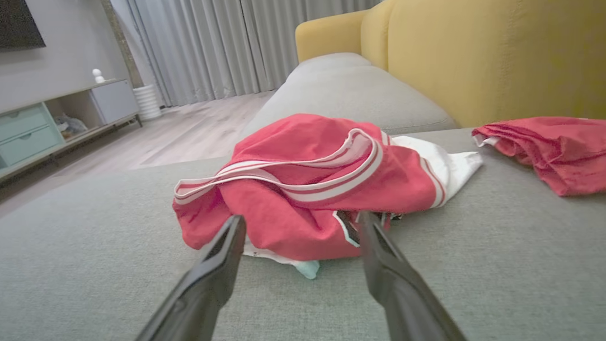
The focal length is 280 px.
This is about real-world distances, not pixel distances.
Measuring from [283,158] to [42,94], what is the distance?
119.64 inches

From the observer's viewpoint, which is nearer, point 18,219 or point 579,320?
point 579,320

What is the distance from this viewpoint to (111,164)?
193.1 centimetres

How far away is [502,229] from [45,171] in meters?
2.88

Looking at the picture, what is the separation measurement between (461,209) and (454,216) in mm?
15

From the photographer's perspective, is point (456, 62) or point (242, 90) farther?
point (242, 90)

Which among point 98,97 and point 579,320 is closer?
point 579,320

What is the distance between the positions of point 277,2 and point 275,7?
55 mm

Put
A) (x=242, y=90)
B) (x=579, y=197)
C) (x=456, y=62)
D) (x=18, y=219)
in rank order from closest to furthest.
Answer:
(x=579, y=197) → (x=18, y=219) → (x=456, y=62) → (x=242, y=90)

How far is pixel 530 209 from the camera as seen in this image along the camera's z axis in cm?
24.0

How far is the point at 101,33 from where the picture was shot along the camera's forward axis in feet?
9.89

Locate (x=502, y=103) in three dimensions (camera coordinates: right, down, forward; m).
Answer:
(0.399, -0.133, 0.569)

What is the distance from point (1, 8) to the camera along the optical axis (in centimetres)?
198.8

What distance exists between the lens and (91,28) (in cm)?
288.8

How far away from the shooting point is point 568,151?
0.825 feet

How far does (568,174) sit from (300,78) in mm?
1352

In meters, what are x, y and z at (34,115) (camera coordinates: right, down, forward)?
(-1.874, -0.393, 1.879)

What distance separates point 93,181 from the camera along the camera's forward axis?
511mm

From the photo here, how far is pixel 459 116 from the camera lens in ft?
2.26

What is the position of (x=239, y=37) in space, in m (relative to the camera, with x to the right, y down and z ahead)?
(-0.798, -1.651, 3.615)

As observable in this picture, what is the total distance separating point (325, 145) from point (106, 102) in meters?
2.95

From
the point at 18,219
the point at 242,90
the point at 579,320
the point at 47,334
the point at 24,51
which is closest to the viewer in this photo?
the point at 579,320

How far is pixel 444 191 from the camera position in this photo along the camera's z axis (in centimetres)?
24.9
